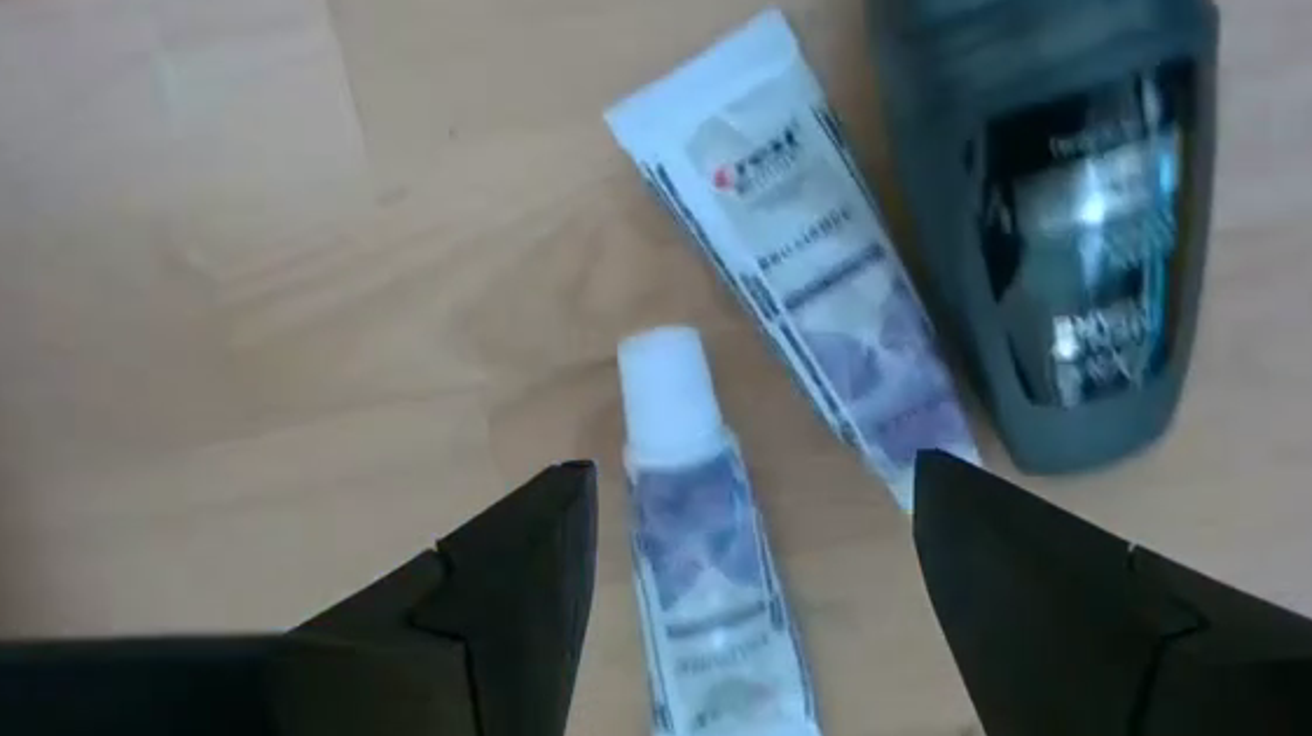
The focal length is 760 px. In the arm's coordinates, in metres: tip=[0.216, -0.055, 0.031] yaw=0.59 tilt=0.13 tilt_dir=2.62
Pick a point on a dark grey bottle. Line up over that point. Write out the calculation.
Dark grey bottle: pixel (1058, 174)
Going straight down, the gripper lands at: (744, 390)
Offset right in the picture ≈ 0.044 m
Offset up in the picture ≈ 0.043 m
Picture right, in the arm's axes = (cos(yaw), sin(yaw)) = (cos(0.59), sin(0.59)) = (0.831, 0.556)
Picture up, in the arm's axes = (-sin(yaw), cos(yaw)) = (-0.556, 0.831)
Move = offset right × picture right + offset up × picture up = 0.044 × (0.831, 0.556) + 0.043 × (-0.556, 0.831) = (0.013, 0.060) m
New position = tip + move = (0.216, -0.055) + (0.013, 0.060) = (0.229, 0.005) m
Distance to move = √(0.013² + 0.060²) = 0.061 m
Lined up already (within 0.02 m)? 0.061 ≥ 0.02, so no
